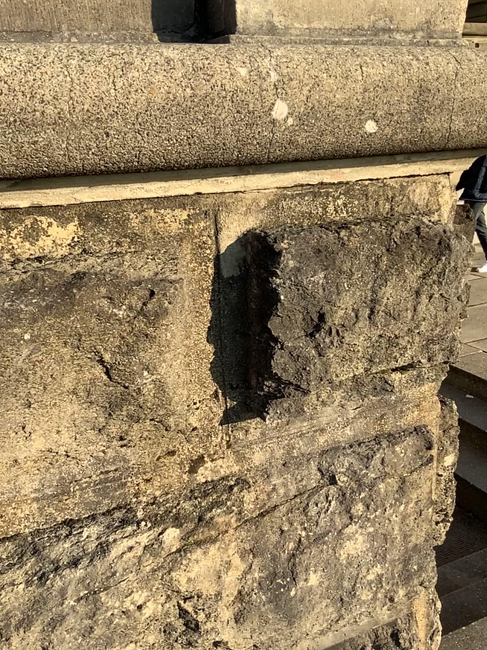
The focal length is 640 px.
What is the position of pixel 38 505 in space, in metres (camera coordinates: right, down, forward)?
(-0.32, 0.28, 0.98)

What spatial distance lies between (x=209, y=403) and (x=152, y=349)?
233 mm

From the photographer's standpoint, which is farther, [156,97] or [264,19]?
[264,19]

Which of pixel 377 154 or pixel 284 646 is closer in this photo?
pixel 377 154

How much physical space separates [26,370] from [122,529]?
0.34 metres

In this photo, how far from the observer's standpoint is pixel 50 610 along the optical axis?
91 cm

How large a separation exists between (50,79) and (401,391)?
804mm

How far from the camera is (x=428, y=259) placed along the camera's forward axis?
105 centimetres

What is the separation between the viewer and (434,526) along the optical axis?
1.42m

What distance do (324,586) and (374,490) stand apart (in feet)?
0.65

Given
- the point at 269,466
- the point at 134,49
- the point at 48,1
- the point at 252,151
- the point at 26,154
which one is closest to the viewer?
the point at 26,154

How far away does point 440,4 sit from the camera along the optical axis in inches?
40.5

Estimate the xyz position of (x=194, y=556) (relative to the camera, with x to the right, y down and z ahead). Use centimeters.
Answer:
(-8, 37, 102)

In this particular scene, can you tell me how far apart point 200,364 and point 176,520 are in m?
0.25

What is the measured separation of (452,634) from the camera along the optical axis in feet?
7.14

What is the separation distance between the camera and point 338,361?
1025mm

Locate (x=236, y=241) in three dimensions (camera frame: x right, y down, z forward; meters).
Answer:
(-0.01, -0.13, 0.98)

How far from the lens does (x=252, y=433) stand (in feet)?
3.65

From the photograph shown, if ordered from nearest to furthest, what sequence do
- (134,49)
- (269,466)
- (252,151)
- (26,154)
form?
(26,154), (134,49), (252,151), (269,466)

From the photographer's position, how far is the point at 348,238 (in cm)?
99

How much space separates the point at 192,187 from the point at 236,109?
0.16m

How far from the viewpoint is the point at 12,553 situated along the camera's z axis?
36.8 inches
